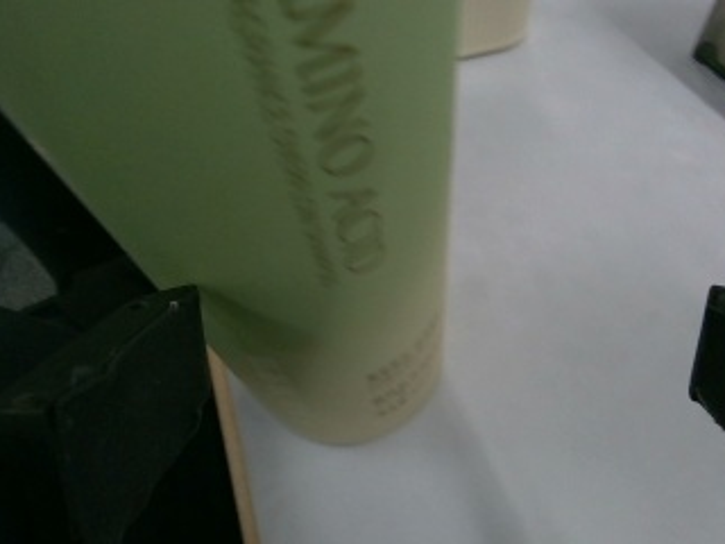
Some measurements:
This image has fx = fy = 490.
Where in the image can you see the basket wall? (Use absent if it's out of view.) absent
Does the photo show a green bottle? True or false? True.
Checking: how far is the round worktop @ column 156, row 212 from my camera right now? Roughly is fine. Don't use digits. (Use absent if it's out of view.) absent
